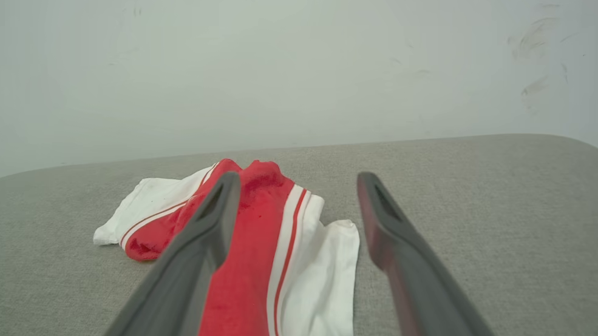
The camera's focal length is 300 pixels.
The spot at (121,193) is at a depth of 41.2 centimetres.
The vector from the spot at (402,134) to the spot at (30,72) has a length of 86.4 centimetres.
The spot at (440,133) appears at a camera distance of 60.6 centimetres.
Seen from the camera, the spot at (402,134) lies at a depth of 61.9 centimetres.
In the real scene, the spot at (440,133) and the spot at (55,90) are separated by 87.9 centimetres, point to point.
